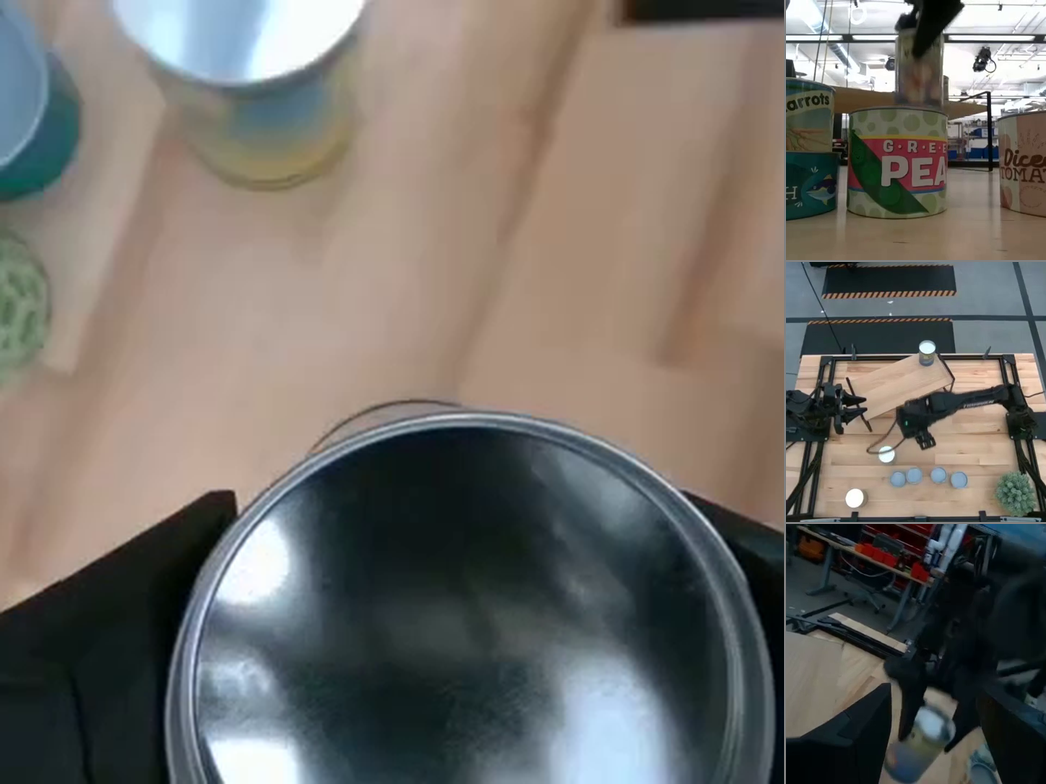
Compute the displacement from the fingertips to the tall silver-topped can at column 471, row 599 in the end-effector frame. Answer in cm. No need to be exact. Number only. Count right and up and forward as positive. (0, 0, -2)
